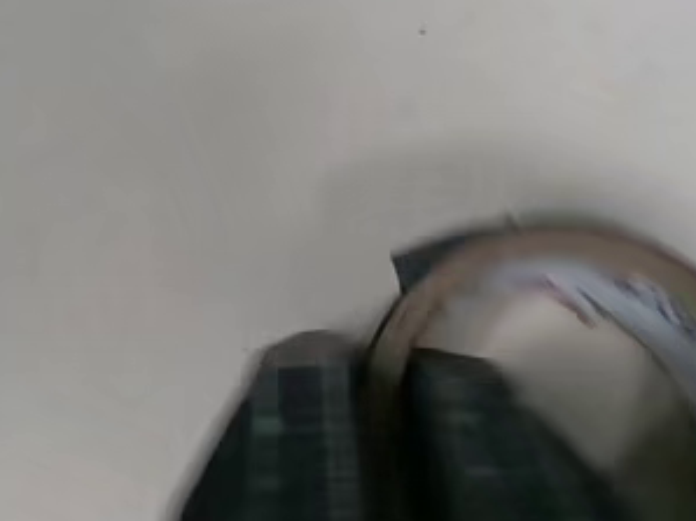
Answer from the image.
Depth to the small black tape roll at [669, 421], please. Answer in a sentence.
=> The estimated depth of the small black tape roll at [669, 421] from the camera is 4.6 in.
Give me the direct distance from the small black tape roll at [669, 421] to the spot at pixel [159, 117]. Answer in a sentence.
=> The vector from the small black tape roll at [669, 421] to the spot at pixel [159, 117] has a length of 2.9 in.
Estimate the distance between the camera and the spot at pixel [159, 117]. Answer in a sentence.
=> The spot at pixel [159, 117] lies at roughly 4.7 in from the camera.
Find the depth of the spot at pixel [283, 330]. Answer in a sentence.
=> The spot at pixel [283, 330] lies at roughly 4.4 in from the camera.
